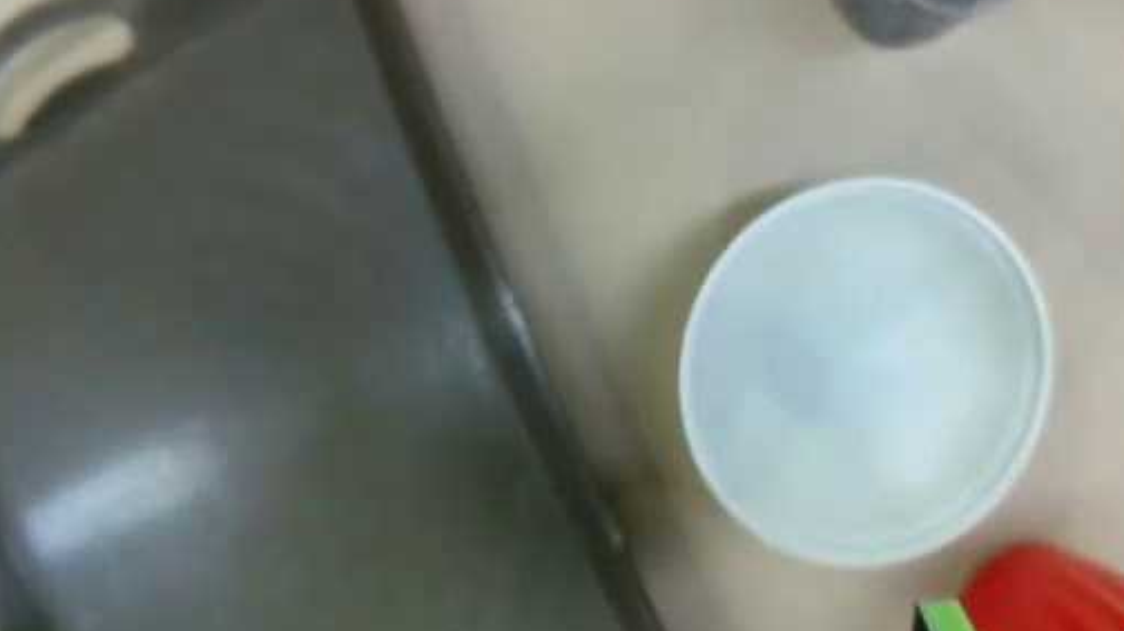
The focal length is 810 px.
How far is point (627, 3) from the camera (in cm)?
25.5
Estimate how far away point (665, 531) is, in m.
0.283
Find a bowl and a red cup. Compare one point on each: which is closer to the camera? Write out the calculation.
Bowl: at (866, 353), depth ~ 28.3 cm
Red cup: at (1049, 612), depth ~ 24.1 cm
Depths: 24.1 < 28.3
Closer: red cup
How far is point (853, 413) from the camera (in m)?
0.286
